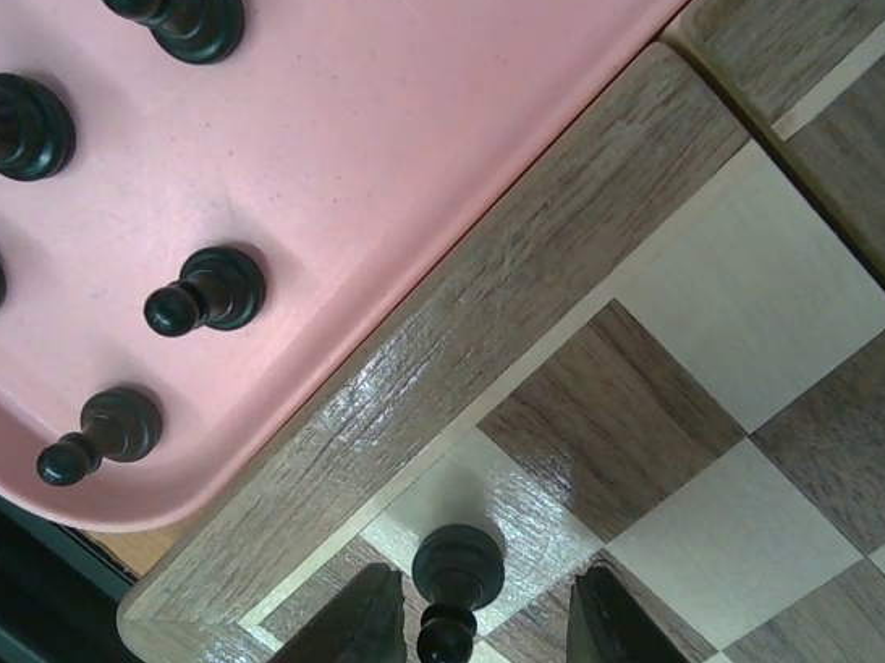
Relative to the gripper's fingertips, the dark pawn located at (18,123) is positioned 8 centimetres to the left, 6 centimetres up and 4 centimetres forward.
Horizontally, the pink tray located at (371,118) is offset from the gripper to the left.
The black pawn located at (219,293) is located 7 centimetres from the end effector's fingertips.
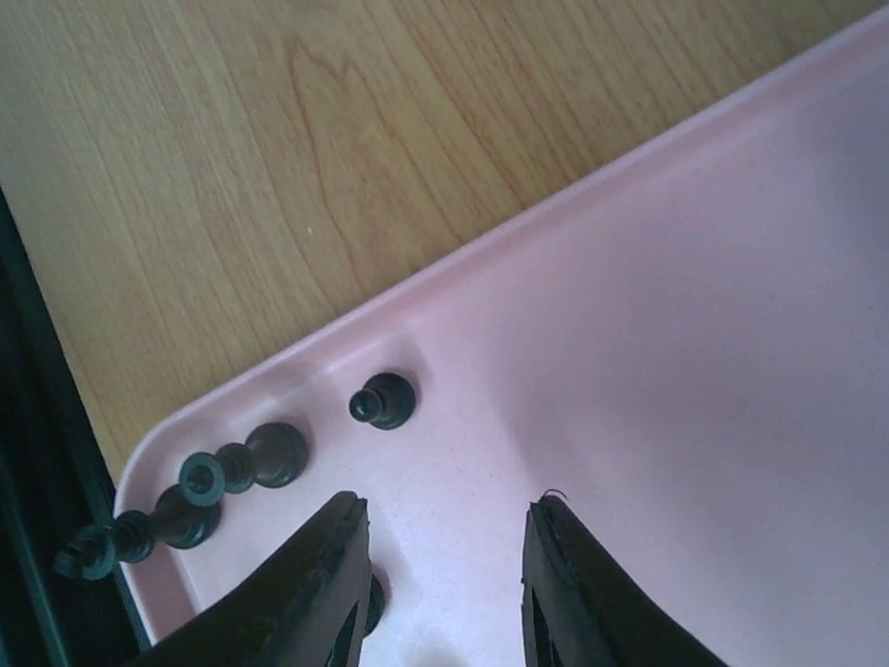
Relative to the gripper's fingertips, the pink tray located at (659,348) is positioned 5 centimetres to the right, 1 centimetre up and 5 centimetres forward.
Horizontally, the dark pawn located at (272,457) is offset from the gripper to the left.
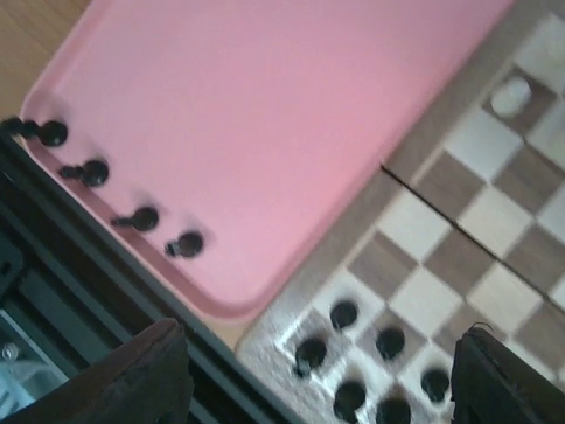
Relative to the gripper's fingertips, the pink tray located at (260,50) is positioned 4 centimetres to the left, 2 centimetres up and 23 centimetres forward.
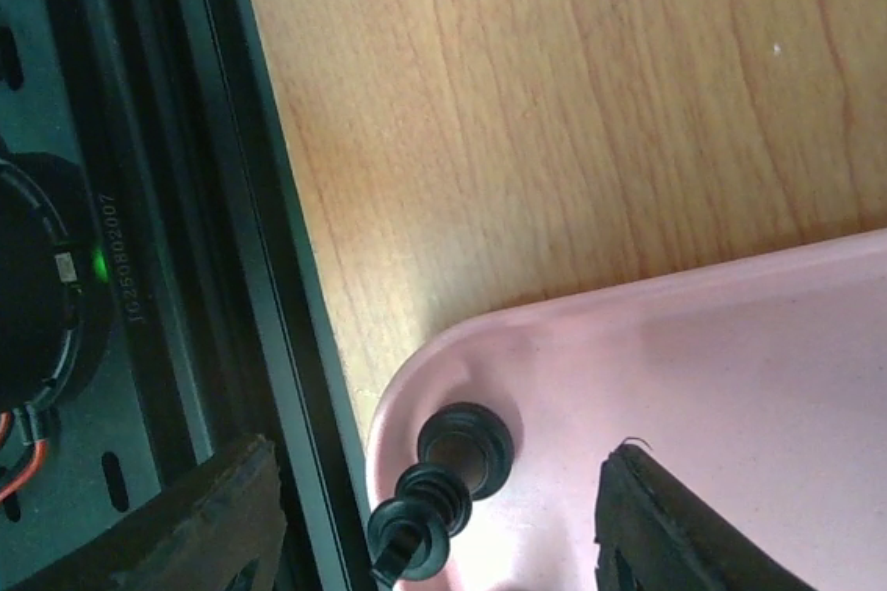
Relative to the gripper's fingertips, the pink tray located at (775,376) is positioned 6 centimetres to the right, 1 centimetre up and 2 centimetres forward.
